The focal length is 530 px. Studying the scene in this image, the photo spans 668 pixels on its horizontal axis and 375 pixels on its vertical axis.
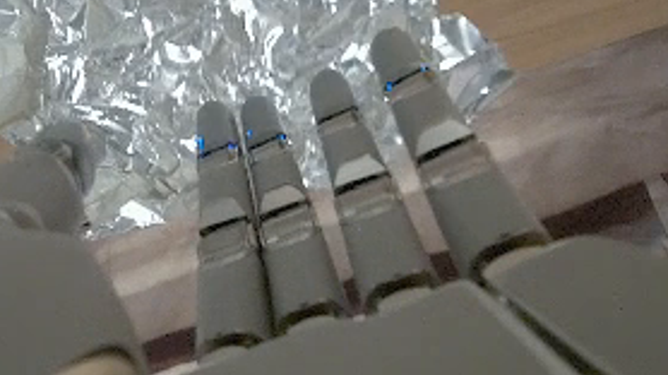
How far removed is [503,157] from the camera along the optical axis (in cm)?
53.4

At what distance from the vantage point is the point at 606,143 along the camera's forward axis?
508 millimetres

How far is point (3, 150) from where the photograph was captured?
18.15 inches

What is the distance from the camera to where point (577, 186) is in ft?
1.66

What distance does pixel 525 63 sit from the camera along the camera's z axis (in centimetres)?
53.8
